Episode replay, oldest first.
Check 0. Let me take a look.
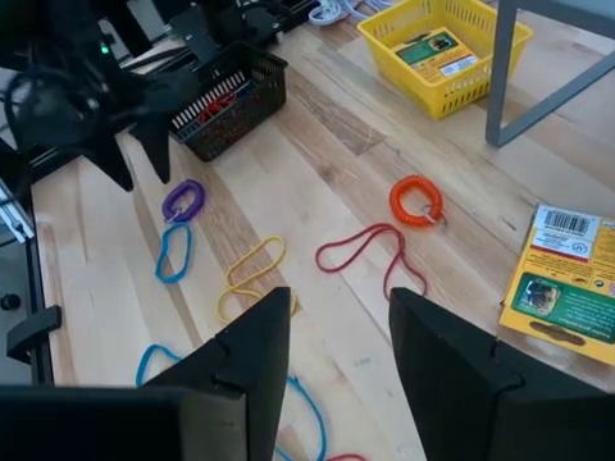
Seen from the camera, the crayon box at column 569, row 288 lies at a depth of 0.29 meters.
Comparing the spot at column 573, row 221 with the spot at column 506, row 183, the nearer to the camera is the spot at column 573, row 221.
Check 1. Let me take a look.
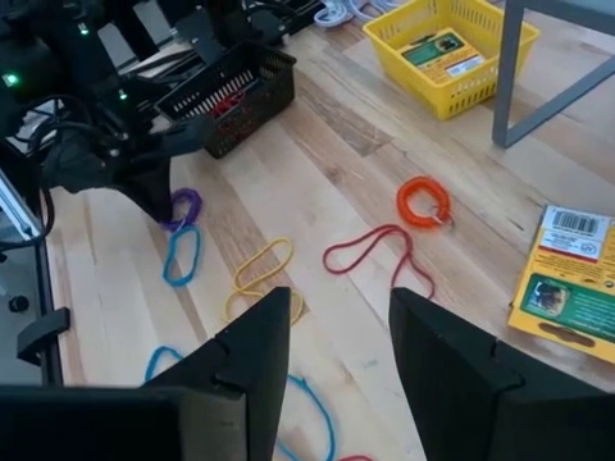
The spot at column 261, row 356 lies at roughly 0.07 meters from the camera.
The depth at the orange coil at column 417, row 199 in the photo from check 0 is 0.39 meters.
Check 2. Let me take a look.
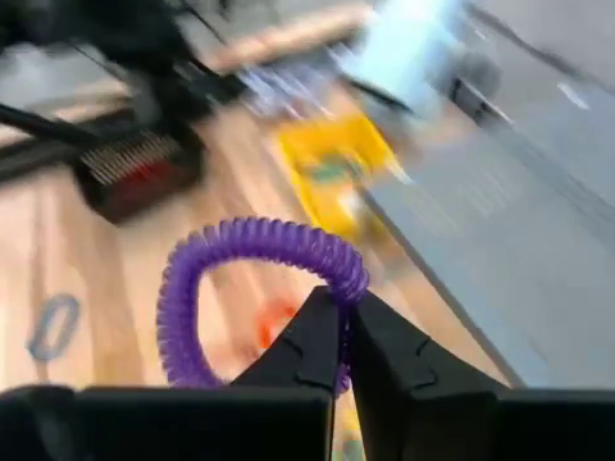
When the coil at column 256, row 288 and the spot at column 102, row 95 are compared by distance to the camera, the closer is the coil at column 256, row 288.
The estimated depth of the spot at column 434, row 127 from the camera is 0.57 meters.
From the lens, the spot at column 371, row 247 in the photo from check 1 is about 0.37 meters away.
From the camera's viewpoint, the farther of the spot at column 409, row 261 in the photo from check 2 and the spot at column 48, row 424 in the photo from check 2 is the spot at column 409, row 261 in the photo from check 2.
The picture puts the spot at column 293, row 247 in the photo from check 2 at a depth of 0.10 meters.
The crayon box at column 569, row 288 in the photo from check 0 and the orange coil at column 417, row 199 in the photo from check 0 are 0.14 meters apart.
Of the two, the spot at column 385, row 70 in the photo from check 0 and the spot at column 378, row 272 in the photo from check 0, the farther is the spot at column 385, row 70 in the photo from check 0.
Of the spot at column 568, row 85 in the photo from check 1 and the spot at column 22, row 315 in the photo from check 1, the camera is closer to the spot at column 568, row 85 in the photo from check 1.
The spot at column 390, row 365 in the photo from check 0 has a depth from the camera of 0.31 meters.
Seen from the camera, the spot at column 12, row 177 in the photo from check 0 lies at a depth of 0.55 meters.
